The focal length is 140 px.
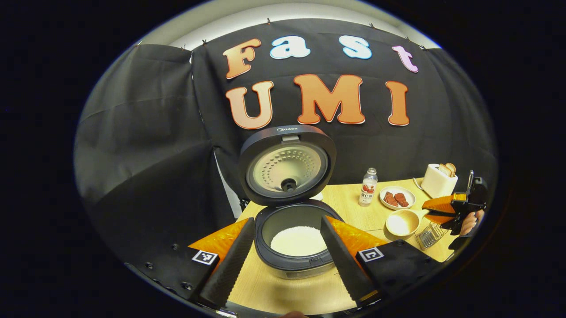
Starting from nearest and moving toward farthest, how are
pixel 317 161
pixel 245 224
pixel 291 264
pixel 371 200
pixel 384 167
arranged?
1. pixel 245 224
2. pixel 291 264
3. pixel 317 161
4. pixel 371 200
5. pixel 384 167

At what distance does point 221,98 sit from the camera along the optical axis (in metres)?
0.830

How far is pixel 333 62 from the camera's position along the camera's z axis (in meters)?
0.526

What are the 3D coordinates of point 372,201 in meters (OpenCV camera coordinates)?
(0.423, 0.213, 0.549)

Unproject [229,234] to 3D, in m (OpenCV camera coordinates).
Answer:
(-0.046, 0.071, 0.101)

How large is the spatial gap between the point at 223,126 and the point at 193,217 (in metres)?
0.751

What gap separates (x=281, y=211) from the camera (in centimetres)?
38.5

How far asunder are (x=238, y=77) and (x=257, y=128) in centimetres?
41.4

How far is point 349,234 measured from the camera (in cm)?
9.7

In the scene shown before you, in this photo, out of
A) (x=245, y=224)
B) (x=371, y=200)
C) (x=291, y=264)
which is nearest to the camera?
(x=245, y=224)

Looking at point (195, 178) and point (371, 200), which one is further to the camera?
point (195, 178)

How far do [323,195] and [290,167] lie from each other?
44.1 cm

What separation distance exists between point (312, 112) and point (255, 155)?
532mm

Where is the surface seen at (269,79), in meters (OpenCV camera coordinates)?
(-0.075, -0.533, 0.673)

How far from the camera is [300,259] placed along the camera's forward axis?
213mm

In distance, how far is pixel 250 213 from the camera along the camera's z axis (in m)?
0.583

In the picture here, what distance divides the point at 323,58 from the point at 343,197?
83.8cm

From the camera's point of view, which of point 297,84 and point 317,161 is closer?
point 317,161

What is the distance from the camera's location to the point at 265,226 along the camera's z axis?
0.335 metres

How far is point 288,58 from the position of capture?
0.589m

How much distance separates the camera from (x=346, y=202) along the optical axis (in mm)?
599

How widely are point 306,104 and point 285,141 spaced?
0.520m

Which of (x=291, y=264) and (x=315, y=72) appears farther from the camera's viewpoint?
(x=315, y=72)
